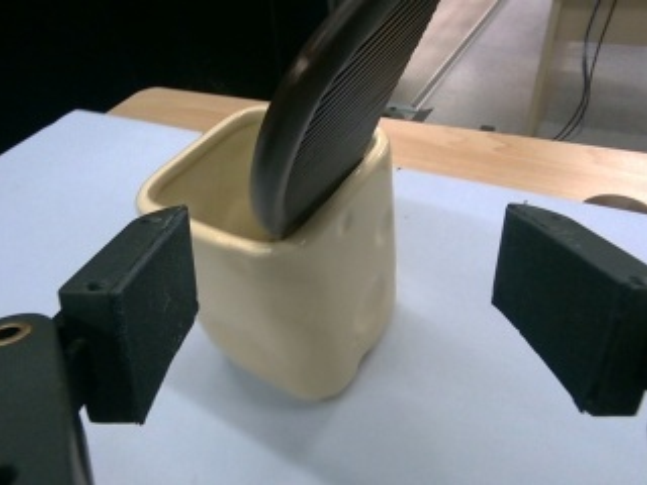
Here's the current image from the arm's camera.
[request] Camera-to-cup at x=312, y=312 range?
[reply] 0.160 metres.
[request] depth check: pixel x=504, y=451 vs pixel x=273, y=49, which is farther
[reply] Pixel x=273, y=49.
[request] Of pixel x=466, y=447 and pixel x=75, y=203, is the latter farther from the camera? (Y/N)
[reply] Y.
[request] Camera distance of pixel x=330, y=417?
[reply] 0.211 metres.
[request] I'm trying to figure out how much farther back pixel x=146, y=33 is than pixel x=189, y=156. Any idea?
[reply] 1.050 metres.
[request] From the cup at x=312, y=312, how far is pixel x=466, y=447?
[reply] 0.099 metres.
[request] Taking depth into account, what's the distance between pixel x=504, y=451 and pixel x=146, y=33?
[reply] 1.383 metres.
